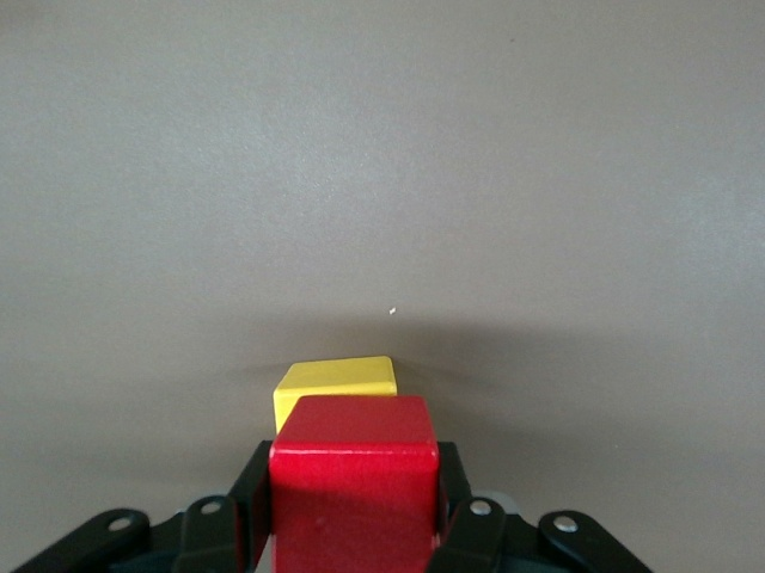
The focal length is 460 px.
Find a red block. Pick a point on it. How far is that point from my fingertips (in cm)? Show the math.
Where the fingertips would meet: pixel (357, 466), depth ≈ 16.4 cm
Red block: pixel (354, 458), depth ≈ 13.5 cm
Ahead = object depth − fingertip depth = 13.5 − 16.4 = -2.9 cm
Right of the fingertips ≈ 0.1 cm
Down from the fingertips ≈ -1.3 cm
Distance = √(ahead² + right² + down²) = √((-2.9)² + 0.1² + (-1.3)²) = 3.2 cm
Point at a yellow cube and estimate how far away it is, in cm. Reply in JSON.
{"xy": [356, 376], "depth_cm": 19.7}
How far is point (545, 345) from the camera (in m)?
0.236
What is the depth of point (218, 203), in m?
0.224
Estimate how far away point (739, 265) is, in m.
0.236
